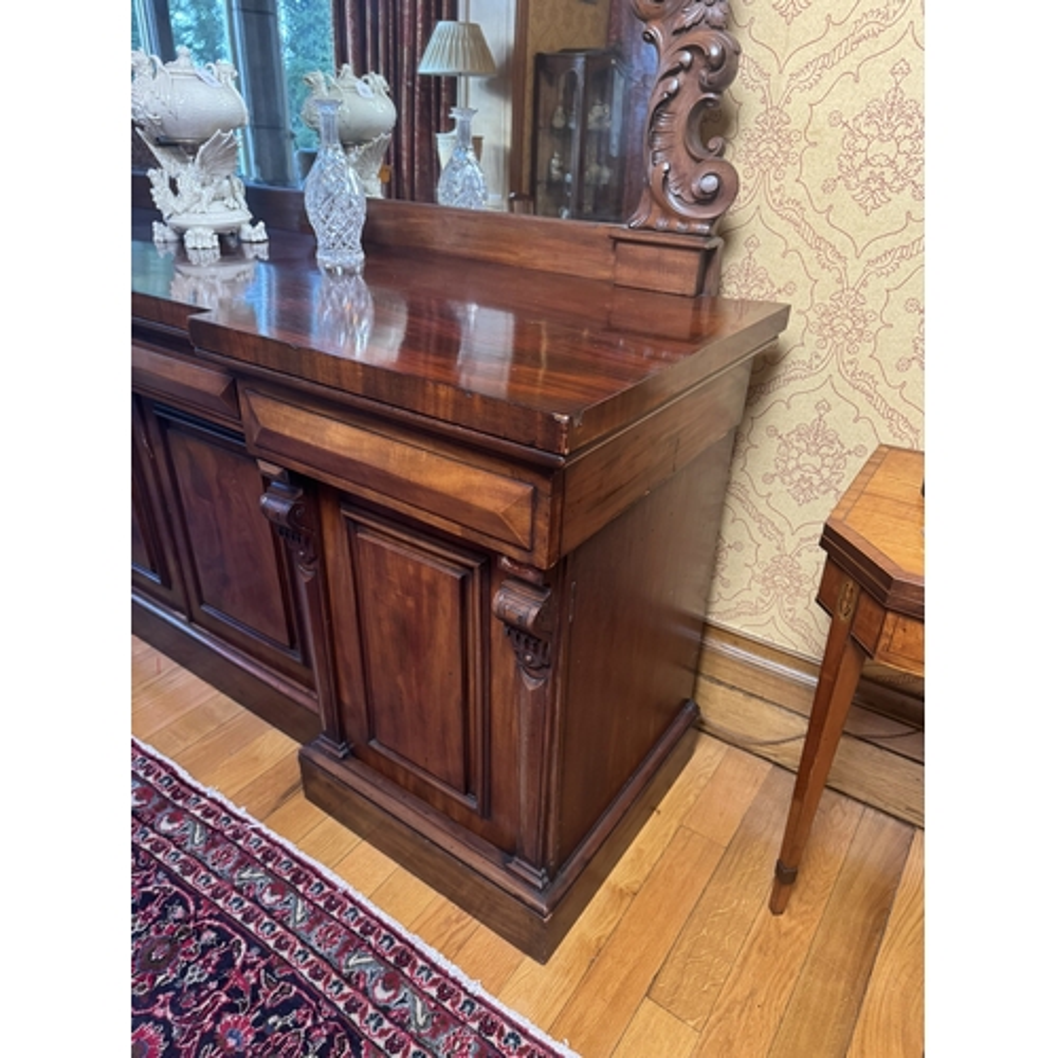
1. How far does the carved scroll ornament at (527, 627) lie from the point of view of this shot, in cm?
148.9 centimetres
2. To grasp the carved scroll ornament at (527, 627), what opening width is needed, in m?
0.070 metres
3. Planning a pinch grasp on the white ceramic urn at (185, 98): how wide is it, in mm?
236 millimetres
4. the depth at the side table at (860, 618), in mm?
1552 millimetres
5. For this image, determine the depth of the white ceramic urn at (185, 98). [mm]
2019 millimetres
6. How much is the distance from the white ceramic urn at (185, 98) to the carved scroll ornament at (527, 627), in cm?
130.5 centimetres
